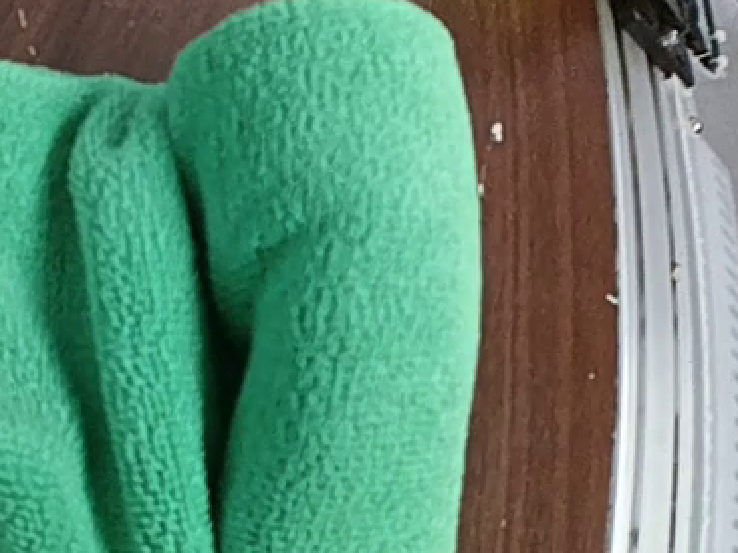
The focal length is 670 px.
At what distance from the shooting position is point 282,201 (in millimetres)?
76

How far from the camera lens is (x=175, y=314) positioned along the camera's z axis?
0.08m

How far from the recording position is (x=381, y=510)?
7.4 cm

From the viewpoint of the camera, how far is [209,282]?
8.4cm

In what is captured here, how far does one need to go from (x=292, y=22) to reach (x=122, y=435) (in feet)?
0.18

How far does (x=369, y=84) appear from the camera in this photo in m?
0.08

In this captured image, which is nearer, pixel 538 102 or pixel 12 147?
pixel 12 147

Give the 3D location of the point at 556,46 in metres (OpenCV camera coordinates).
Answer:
(0.072, -0.089, 0.240)

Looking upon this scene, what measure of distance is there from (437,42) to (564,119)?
0.15 m

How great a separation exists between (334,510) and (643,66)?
29.9 cm

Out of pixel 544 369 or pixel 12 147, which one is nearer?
pixel 12 147

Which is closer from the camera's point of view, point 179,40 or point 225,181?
point 225,181

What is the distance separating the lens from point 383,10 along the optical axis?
80 mm

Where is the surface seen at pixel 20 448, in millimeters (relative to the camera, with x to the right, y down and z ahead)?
(-40, 19, 68)

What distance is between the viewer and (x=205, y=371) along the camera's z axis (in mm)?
82

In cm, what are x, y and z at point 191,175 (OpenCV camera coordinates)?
(-2.2, -1.3, 8.2)

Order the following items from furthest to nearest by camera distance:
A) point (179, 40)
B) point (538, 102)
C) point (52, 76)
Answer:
1. point (538, 102)
2. point (179, 40)
3. point (52, 76)

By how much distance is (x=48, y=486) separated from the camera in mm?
69

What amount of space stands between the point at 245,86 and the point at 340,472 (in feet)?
0.15

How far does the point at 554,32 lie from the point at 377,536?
223mm

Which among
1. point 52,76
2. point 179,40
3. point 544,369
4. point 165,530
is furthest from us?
point 544,369

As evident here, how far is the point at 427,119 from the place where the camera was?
8.1 cm

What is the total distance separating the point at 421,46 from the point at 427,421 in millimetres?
47
